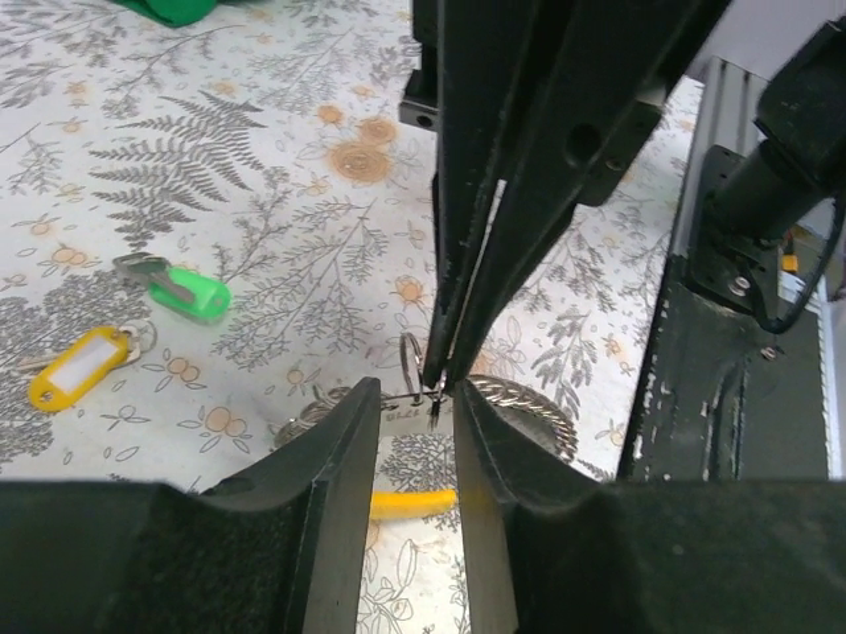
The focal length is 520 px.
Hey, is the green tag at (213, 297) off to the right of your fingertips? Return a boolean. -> false
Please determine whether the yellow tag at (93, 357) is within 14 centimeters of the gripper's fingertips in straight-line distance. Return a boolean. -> false
